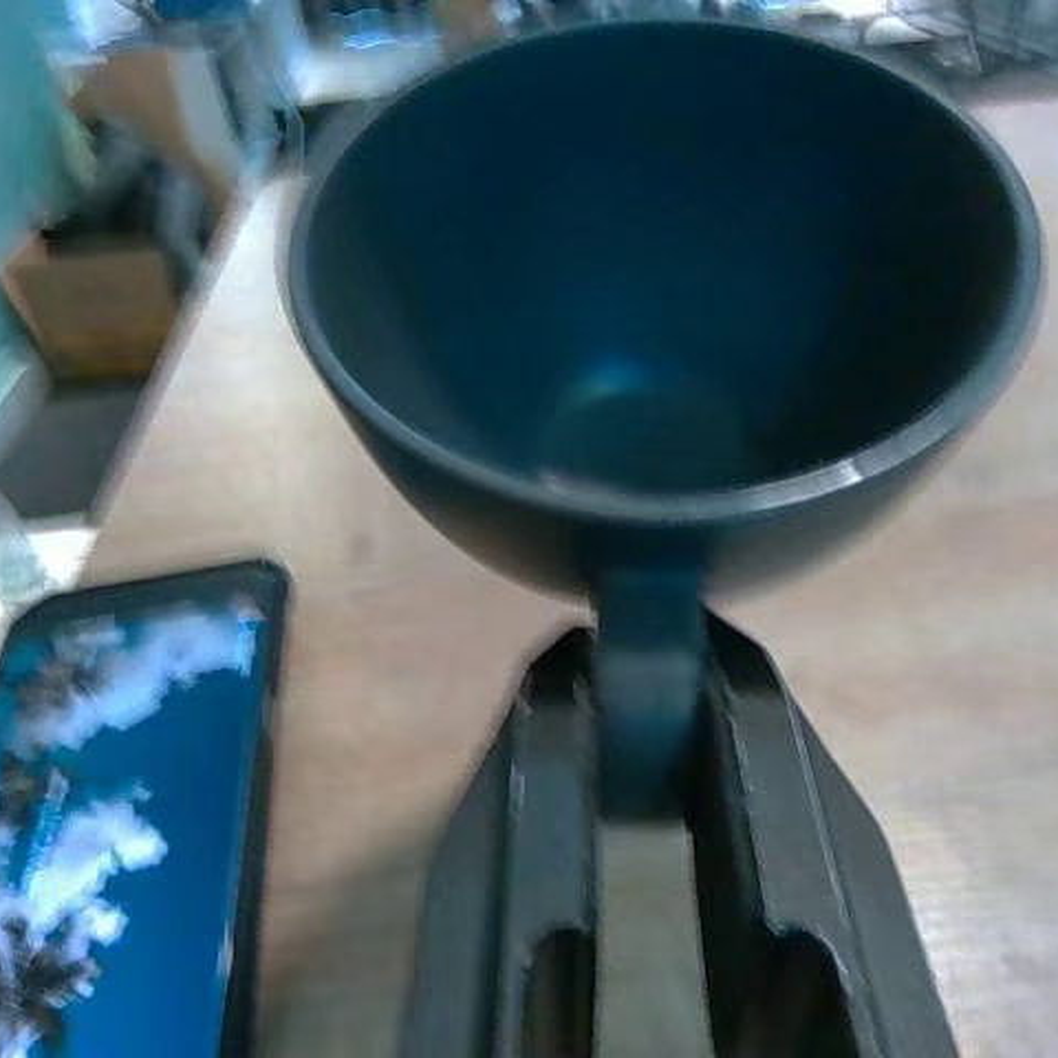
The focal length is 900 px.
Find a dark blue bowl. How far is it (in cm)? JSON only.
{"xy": [578, 391], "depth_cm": 16.3}
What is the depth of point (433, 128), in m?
0.122
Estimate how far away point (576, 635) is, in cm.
9.3
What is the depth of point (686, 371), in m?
0.161
